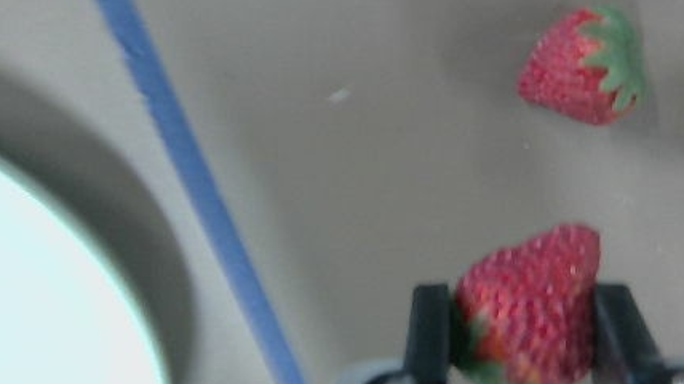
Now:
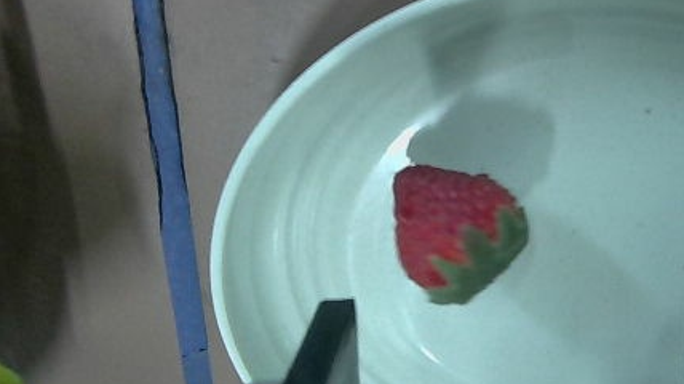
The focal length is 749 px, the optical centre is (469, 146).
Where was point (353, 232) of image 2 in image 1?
out of view
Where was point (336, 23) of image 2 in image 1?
out of view
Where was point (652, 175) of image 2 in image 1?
out of view
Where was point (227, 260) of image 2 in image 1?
out of view
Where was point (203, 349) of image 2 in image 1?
out of view
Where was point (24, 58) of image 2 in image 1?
out of view
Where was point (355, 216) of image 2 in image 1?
out of view
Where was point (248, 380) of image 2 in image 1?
out of view
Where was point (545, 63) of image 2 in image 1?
out of view
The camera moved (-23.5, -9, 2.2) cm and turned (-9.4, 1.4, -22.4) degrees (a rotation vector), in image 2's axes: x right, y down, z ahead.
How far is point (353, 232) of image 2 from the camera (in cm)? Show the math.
Match in image 1: out of view, so can't triangulate
Depth by eye ~ 20.2 cm
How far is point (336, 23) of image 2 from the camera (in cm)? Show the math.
Match in image 1: out of view, so can't triangulate
Depth by eye ~ 17.9 cm
